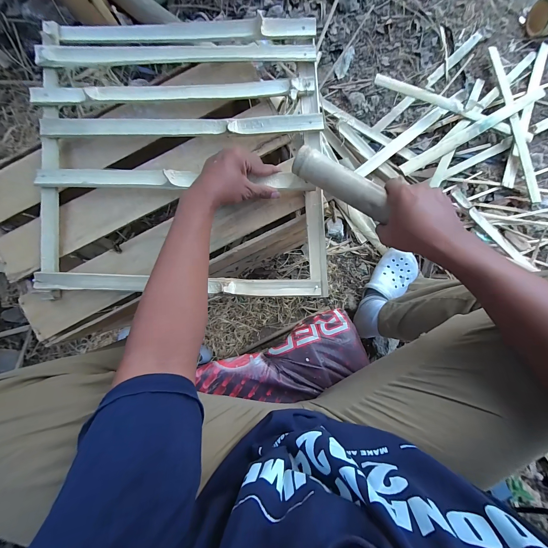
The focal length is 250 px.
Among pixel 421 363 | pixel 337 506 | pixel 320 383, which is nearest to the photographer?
pixel 337 506

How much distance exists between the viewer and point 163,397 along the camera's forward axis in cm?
26.9

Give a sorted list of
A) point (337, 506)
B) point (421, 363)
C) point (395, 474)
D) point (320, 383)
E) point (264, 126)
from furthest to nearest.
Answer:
point (320, 383), point (264, 126), point (421, 363), point (395, 474), point (337, 506)

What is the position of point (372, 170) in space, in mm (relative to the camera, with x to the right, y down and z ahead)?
(297, -311, 761)

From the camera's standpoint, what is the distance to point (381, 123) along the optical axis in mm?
806

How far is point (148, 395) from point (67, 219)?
0.41m

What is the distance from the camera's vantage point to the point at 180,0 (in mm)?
846

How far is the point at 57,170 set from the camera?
17.95 inches

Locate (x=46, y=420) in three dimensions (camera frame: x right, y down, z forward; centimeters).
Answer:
(-26.6, 17.2, 30.1)

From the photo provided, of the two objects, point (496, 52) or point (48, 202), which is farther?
point (496, 52)

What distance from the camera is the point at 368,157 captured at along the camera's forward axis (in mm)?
768

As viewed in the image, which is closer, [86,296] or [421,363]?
[421,363]

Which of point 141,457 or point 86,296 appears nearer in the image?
point 141,457

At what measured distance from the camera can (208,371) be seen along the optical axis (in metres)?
0.53

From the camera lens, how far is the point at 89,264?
0.48 metres

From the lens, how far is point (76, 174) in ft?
1.49

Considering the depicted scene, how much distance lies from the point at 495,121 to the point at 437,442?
2.929ft

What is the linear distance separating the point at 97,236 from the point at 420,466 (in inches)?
23.09

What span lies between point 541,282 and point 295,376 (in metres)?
0.41

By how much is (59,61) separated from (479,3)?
3.841 feet

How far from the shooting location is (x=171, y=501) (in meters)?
0.22

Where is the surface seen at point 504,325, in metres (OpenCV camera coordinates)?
(0.268, 0.060, 0.292)

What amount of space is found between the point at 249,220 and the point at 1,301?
0.93 meters
